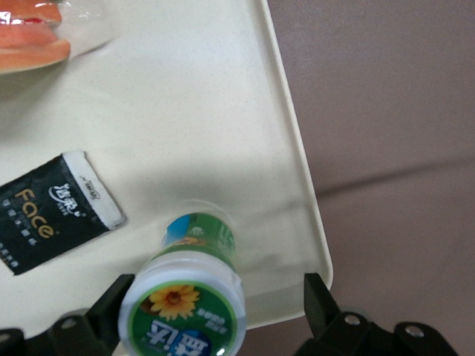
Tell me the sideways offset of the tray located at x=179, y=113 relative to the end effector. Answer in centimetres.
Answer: left by 3 cm
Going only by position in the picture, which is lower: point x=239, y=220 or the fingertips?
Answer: the fingertips
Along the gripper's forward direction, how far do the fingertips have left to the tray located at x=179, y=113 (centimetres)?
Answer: 4 cm
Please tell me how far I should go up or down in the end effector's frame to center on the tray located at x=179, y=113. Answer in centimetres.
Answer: up by 9 cm
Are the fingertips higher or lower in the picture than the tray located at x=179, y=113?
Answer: lower
